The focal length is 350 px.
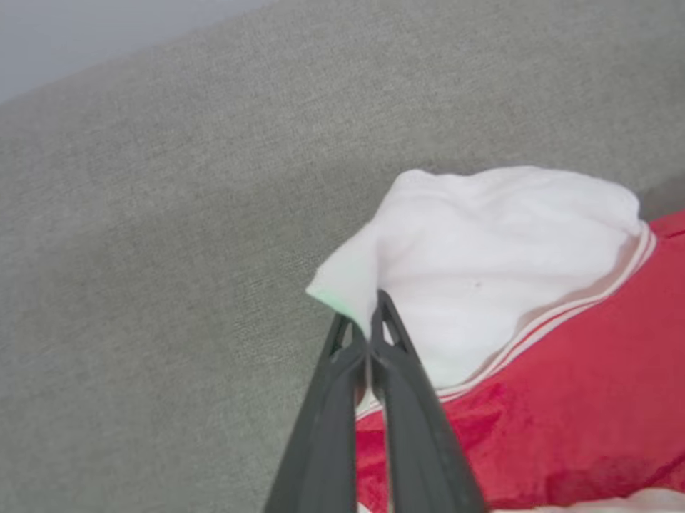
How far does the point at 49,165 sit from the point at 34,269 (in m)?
0.066

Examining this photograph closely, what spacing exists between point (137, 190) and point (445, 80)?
0.212 meters

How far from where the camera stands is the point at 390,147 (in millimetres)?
220

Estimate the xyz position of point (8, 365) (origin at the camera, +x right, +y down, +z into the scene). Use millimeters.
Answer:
(-191, 62, 205)

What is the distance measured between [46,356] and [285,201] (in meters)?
0.161

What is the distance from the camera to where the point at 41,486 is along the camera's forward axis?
0.641ft

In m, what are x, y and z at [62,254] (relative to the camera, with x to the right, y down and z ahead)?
(-0.165, -0.002, 0.212)

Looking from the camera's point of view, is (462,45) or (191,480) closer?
(191,480)

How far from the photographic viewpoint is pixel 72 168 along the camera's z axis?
0.726ft

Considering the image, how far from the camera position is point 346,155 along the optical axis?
0.717 feet

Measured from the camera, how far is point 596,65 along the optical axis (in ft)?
0.784

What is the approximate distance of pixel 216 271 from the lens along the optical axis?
0.679ft

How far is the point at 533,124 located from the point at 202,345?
0.825 ft

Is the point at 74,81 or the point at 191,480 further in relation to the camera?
the point at 74,81

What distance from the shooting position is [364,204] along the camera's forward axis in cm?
21.2

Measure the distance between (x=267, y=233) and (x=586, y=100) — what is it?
0.241 metres

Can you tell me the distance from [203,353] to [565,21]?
0.351 metres

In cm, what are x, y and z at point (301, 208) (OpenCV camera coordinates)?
(-2.5, -3.0, 21.2)

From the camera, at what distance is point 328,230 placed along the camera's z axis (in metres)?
0.209

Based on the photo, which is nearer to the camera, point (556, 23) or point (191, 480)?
point (191, 480)

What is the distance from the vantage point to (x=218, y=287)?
8.09 inches
